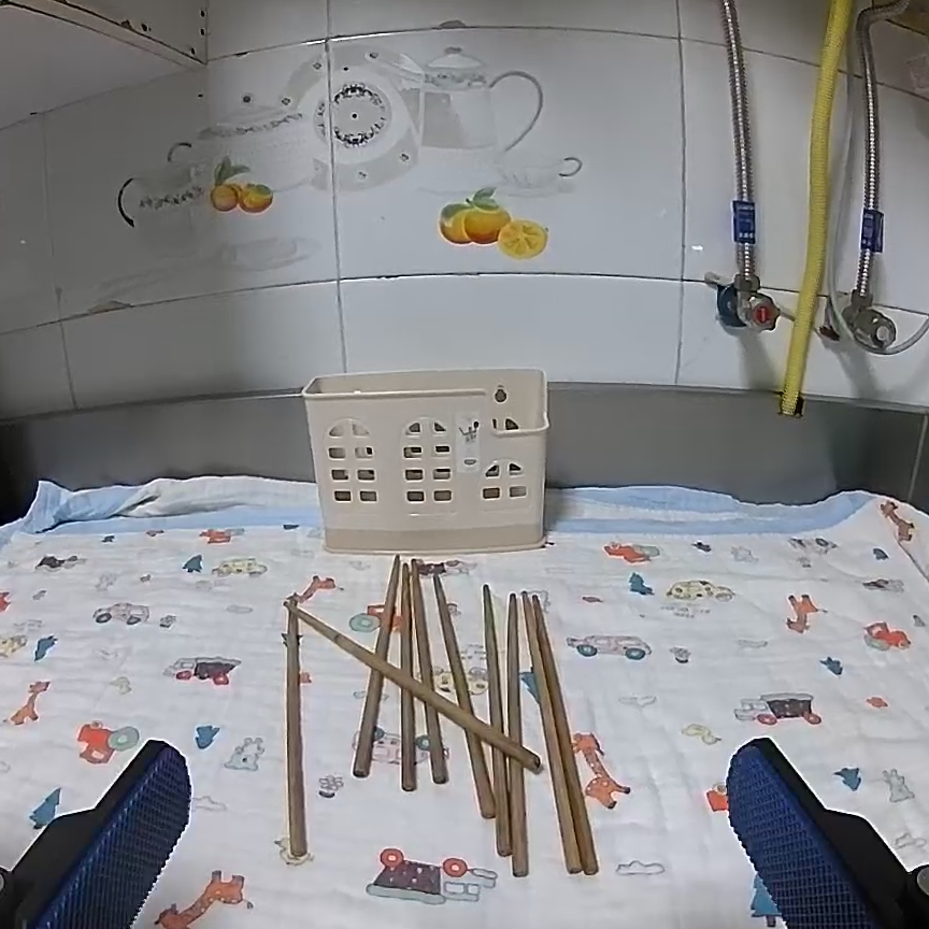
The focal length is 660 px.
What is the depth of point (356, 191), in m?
0.544
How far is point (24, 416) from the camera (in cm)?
65.4
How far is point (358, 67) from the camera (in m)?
0.482
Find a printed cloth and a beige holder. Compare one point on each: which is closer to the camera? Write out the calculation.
Printed cloth: at (839, 627), depth ≈ 43.7 cm
Beige holder: at (427, 462), depth ≈ 52.0 cm
Comparison: 43.7 < 52.0
Answer: printed cloth
